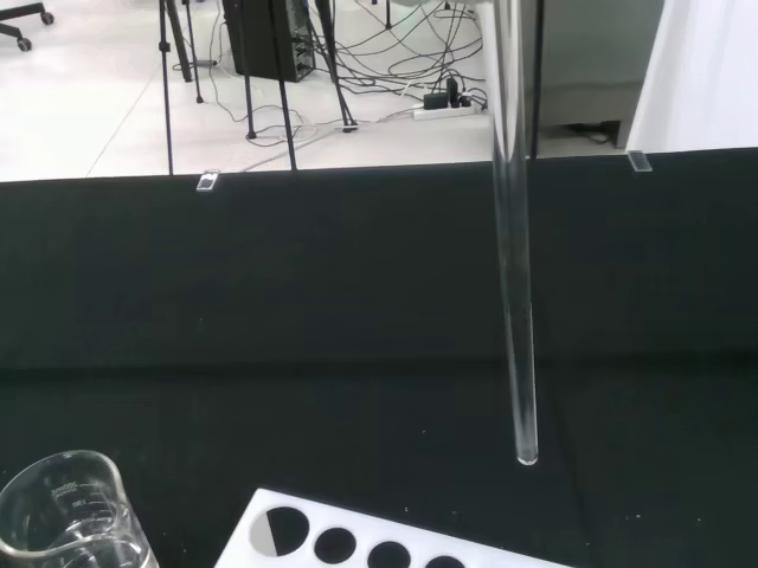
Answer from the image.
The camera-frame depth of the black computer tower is 286.2 centimeters.
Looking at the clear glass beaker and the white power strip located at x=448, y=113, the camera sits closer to the clear glass beaker.
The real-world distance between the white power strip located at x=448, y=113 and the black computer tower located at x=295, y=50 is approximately 68.6 centimeters.
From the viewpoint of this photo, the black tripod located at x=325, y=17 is 254.9 centimeters away.
